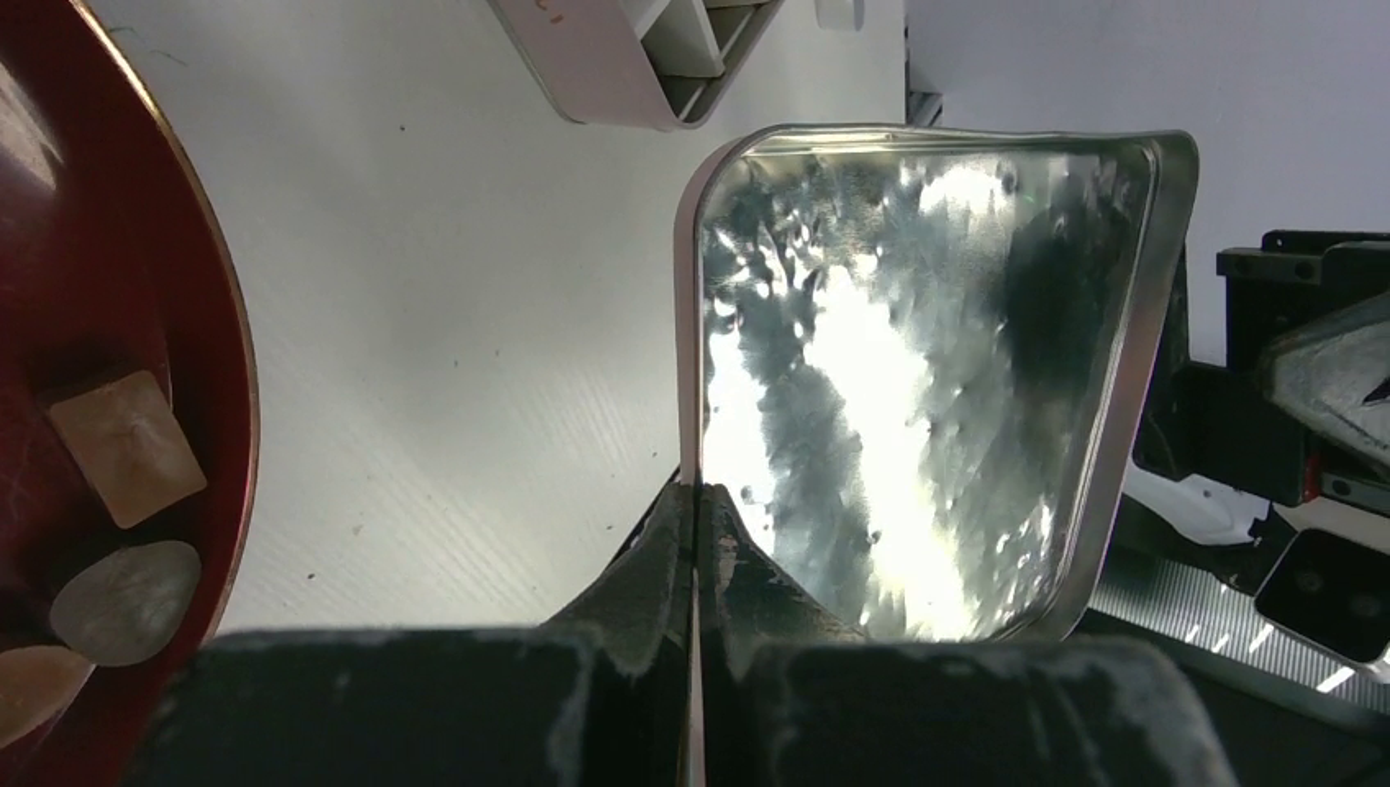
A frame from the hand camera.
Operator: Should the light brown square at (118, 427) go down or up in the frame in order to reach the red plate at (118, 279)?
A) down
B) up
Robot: B) up
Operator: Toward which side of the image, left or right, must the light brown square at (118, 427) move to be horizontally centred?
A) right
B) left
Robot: A) right
